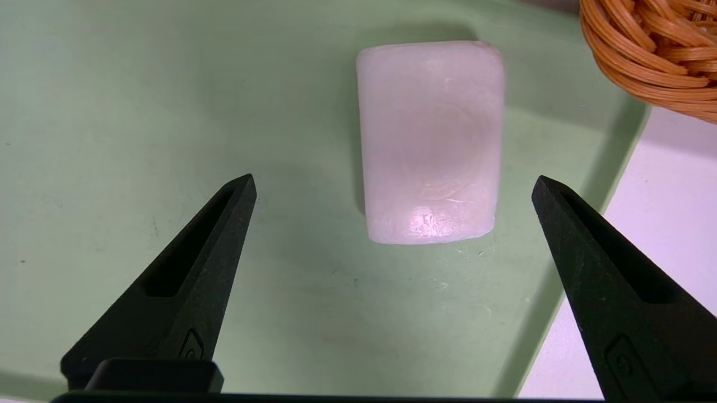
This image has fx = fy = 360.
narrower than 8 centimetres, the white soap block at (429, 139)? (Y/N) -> Y
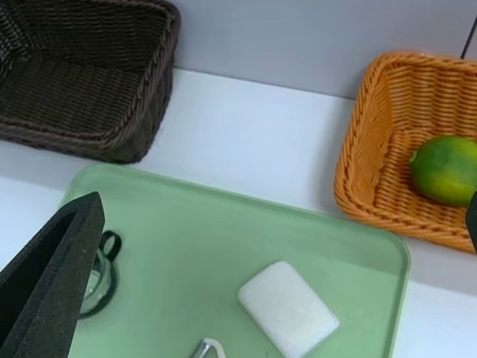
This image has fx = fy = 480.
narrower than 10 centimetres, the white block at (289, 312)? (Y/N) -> Y
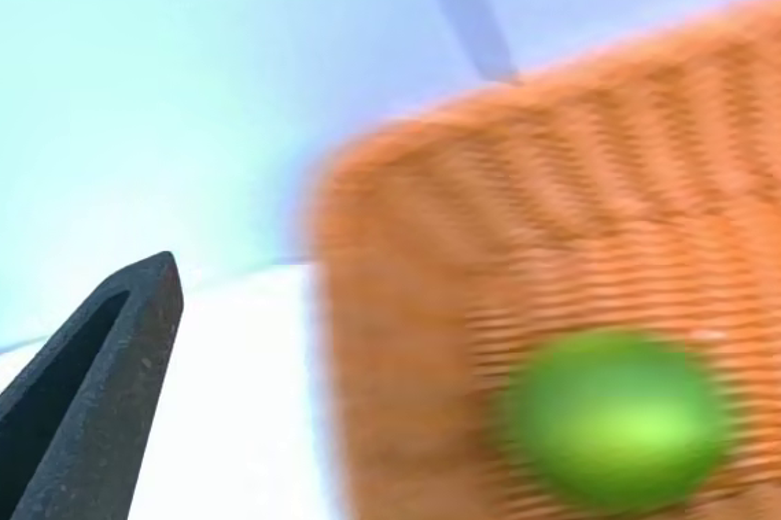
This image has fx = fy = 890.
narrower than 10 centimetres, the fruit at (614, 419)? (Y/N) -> Y
